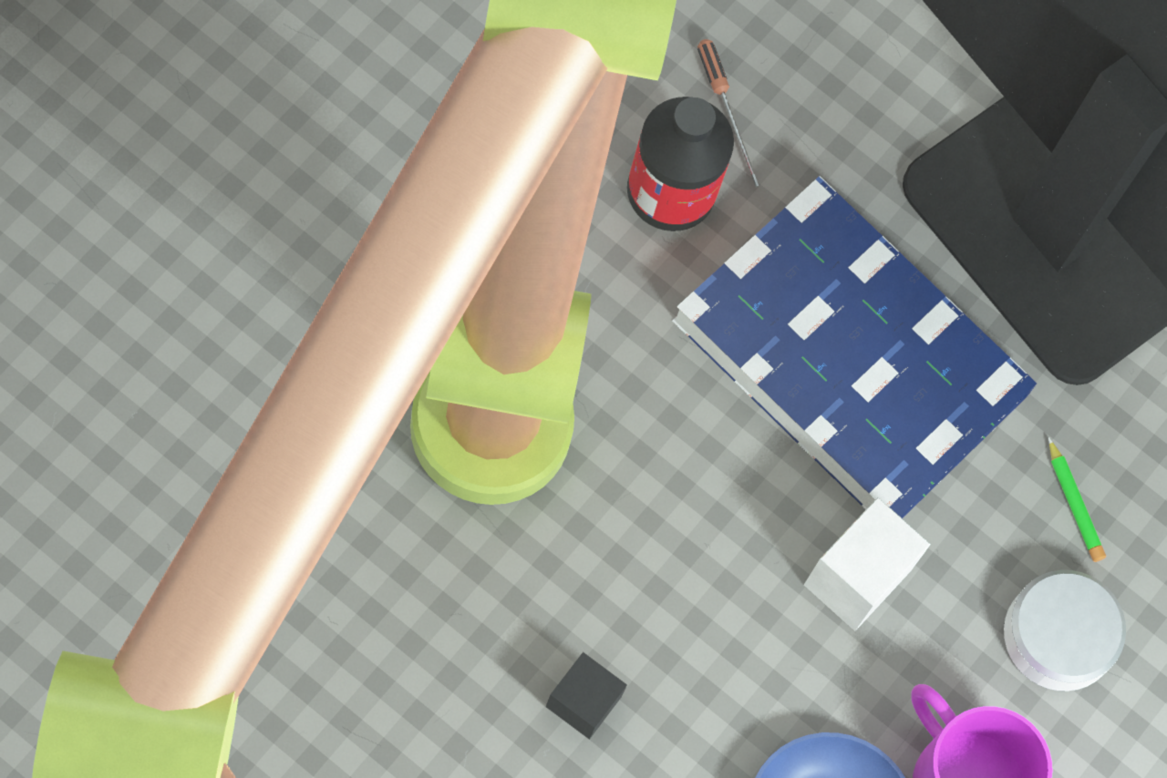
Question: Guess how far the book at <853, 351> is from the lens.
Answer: 233 cm

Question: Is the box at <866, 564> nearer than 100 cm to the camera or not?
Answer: no

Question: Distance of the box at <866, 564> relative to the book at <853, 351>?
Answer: 18 cm

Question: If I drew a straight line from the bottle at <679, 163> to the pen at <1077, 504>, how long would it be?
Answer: 39 cm

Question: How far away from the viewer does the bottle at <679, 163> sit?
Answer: 228 cm

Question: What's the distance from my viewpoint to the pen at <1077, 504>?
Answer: 233 cm

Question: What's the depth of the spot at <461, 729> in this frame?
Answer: 224 cm

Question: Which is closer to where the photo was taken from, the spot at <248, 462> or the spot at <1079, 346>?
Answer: the spot at <248, 462>

